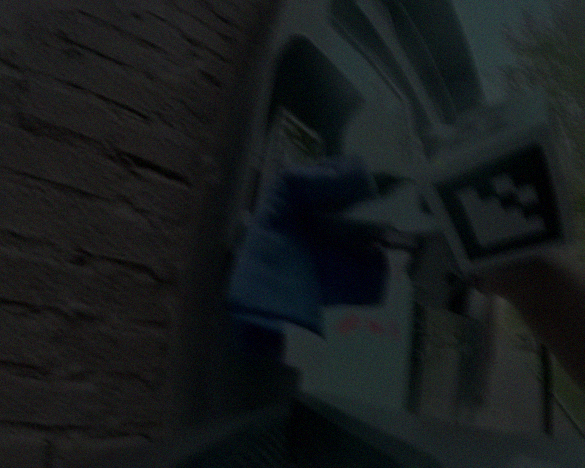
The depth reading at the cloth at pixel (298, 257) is 0.181 meters.
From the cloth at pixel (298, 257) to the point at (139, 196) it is 0.229 meters.
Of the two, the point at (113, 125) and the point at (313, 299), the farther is the point at (113, 125).
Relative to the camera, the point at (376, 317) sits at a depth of 0.736 meters.
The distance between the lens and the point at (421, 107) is 1.539 meters.
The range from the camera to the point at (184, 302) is 0.257 meters.
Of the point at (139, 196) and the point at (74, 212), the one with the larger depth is the point at (139, 196).
